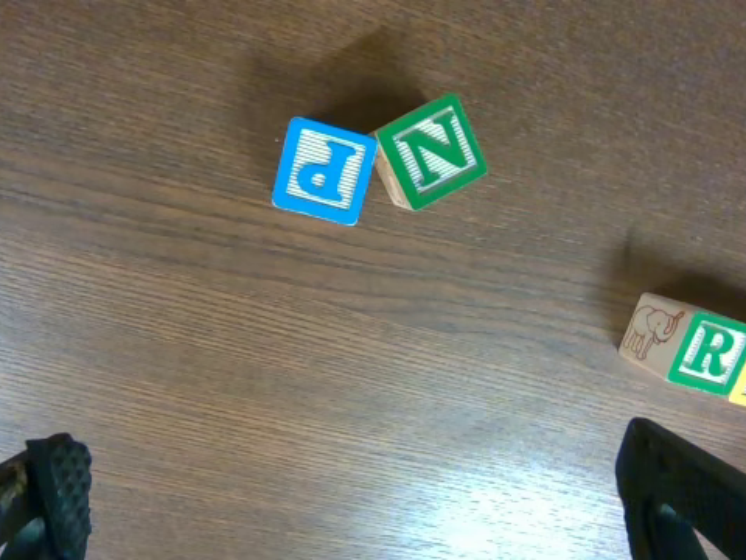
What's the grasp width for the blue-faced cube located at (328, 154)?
~2.9 cm
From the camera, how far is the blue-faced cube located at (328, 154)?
~16.7 cm
